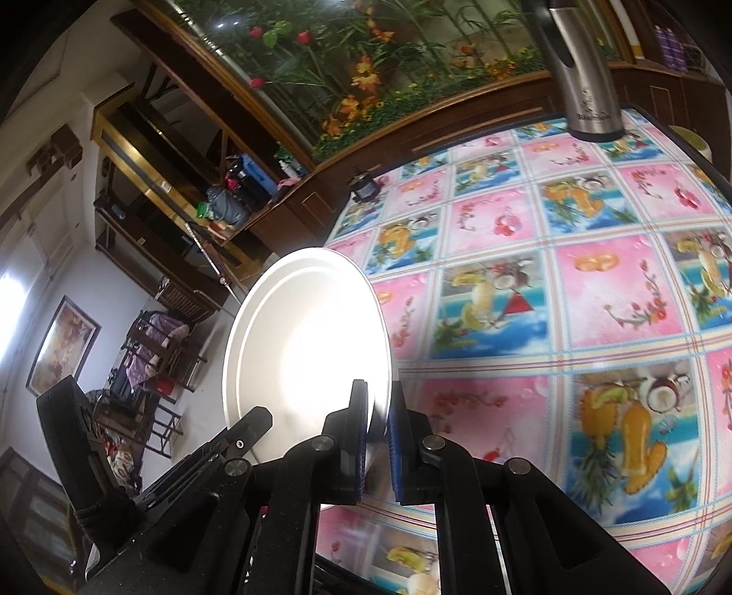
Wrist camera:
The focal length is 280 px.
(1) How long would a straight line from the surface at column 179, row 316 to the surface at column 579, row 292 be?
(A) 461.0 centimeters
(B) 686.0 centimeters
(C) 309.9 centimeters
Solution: A
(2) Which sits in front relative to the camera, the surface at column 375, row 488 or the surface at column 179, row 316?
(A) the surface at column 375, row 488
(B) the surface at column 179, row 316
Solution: A
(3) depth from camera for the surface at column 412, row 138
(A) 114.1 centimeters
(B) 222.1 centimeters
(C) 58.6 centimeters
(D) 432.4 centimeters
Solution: A
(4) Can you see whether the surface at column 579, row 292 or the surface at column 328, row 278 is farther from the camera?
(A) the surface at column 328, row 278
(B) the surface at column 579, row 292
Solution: B
